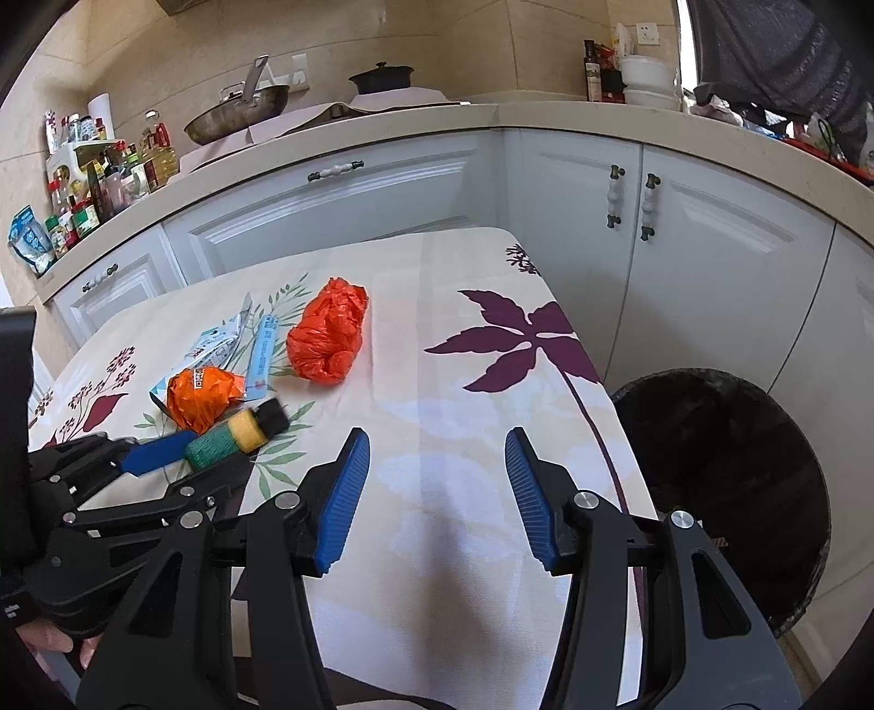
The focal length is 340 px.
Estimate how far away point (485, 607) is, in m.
0.10
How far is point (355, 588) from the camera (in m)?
0.11
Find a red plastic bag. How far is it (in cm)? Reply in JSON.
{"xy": [323, 346], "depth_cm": 19.7}
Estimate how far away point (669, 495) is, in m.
0.30
